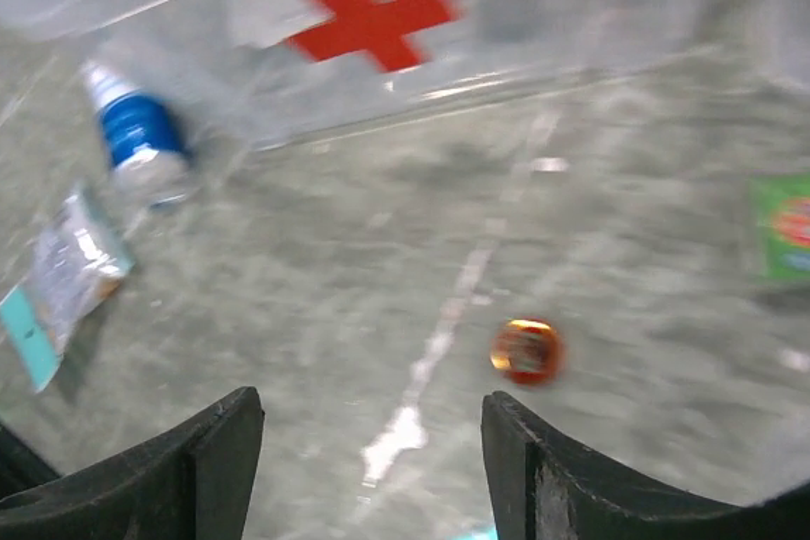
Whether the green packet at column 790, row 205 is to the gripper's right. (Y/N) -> Y
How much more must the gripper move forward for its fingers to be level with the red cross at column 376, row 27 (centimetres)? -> 11.0 centimetres
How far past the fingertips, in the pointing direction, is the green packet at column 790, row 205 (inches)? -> 2.3 inches
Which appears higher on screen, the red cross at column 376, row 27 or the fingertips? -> the red cross at column 376, row 27
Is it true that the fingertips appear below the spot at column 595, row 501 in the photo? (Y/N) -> N
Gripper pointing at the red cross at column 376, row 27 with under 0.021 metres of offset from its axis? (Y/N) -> N
